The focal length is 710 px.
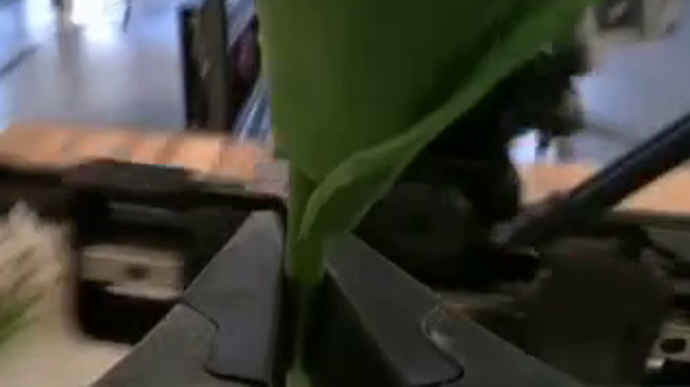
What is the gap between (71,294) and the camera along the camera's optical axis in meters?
0.498

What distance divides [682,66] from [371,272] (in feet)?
11.580

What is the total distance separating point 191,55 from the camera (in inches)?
95.46

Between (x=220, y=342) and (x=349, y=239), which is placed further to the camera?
(x=349, y=239)

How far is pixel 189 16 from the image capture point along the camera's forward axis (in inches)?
95.68

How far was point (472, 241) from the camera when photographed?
0.701 ft

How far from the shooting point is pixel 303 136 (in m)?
0.088

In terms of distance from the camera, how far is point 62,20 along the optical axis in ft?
12.138

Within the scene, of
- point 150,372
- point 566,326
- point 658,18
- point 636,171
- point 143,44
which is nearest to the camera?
point 150,372

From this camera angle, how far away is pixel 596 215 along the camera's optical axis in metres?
0.564

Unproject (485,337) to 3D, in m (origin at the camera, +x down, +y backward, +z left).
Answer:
(0.014, -0.072, -0.013)

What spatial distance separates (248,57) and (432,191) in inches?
78.96

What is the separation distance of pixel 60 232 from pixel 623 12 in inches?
79.63

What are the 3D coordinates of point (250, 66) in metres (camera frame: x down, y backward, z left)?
(-0.397, -2.181, 0.295)

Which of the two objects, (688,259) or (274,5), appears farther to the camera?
(688,259)

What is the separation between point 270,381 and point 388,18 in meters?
0.040

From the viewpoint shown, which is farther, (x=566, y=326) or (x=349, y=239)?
(x=566, y=326)

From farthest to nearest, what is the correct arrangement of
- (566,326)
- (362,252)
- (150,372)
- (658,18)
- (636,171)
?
(658,18) > (636,171) > (566,326) > (362,252) > (150,372)

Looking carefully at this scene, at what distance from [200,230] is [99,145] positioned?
0.205 meters

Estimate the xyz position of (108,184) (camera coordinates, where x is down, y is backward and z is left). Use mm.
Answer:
(-7, -630, 217)

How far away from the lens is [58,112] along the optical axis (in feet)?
9.016

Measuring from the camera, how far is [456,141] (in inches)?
8.53
